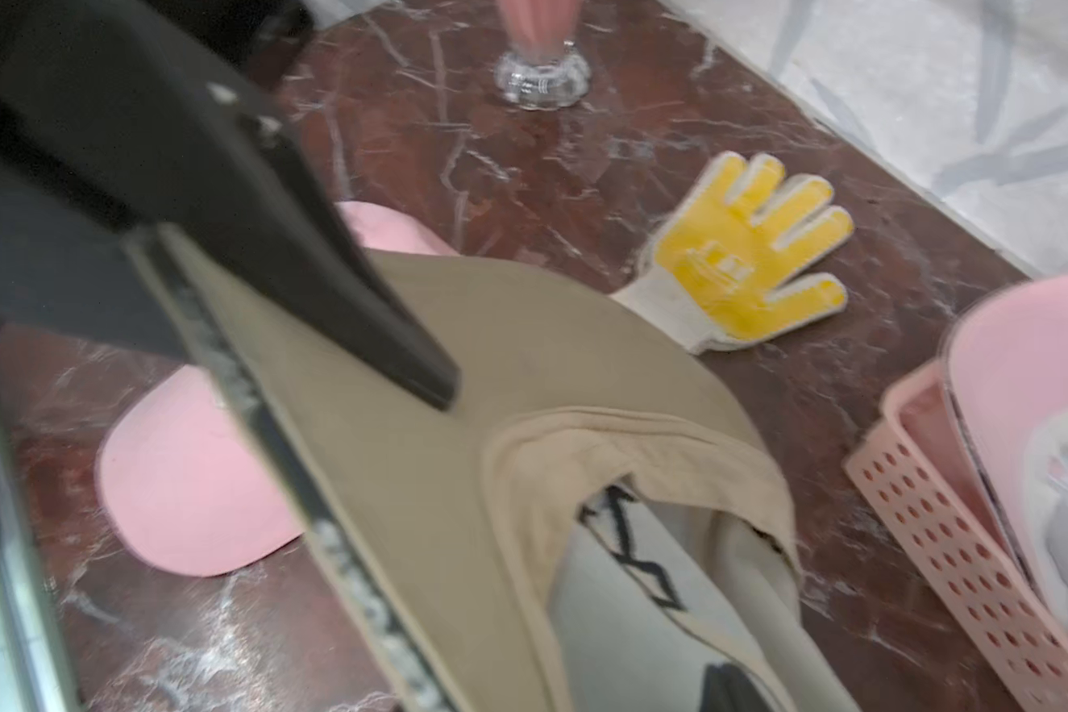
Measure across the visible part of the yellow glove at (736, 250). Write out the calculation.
Actual span: about 14.6 cm
Opposite edges: (676, 210), (829, 314)
Span in the image = sqrt((829 - 676)^2 + (314 - 210)^2) = 185 px
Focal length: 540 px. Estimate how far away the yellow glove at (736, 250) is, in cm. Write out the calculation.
Distance from the camera = focal length * actual span / span in the image = 540 * 14.6 / 185 = 42.6 cm
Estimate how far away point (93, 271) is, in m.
0.084
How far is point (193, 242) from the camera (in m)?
0.086
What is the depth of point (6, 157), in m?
0.079
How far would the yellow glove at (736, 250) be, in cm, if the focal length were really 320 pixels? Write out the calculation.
Distance from the camera = focal length * actual span / span in the image = 320 * 14.6 / 185 = 25.3 cm
